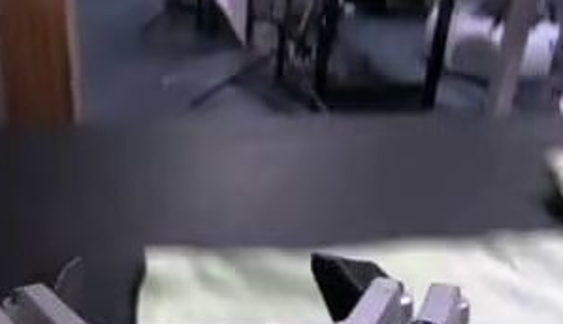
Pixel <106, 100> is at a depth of 252 centimeters.
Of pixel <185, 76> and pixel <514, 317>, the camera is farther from pixel <185, 76>.
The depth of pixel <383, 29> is 364 centimeters.
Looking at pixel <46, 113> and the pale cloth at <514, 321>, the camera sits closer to the pale cloth at <514, 321>.
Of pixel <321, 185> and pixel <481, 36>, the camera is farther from pixel <481, 36>.
